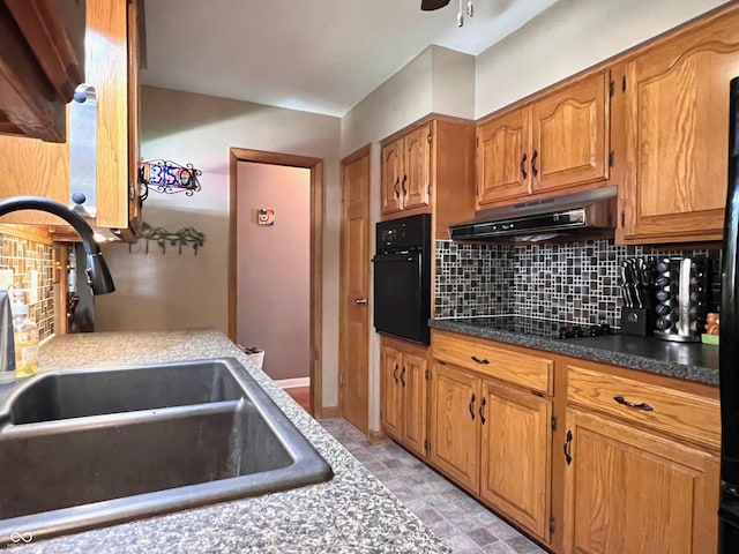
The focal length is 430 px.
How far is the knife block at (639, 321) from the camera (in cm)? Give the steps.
Edge pixels: (620, 322), (654, 322)
Actual size ≈ 14.4 cm
Size in the image = 654 − 620 = 34 px
Distance from the camera = focal length × actual size / size in the image = 430 × 14.4 / 34 = 182.1 cm
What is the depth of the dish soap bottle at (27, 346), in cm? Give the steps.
Edge pixels: (24, 305), (28, 377)
Actual size ≈ 20.2 cm
Size in the image = √((28 − 24)² + (377 − 305)²) = 72 px
Distance from the camera = focal length × actual size / size in the image = 430 × 20.2 / 72 = 120.6 cm
